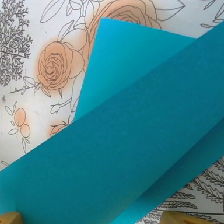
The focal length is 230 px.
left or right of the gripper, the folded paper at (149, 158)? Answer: Right for the folded paper at (149, 158).
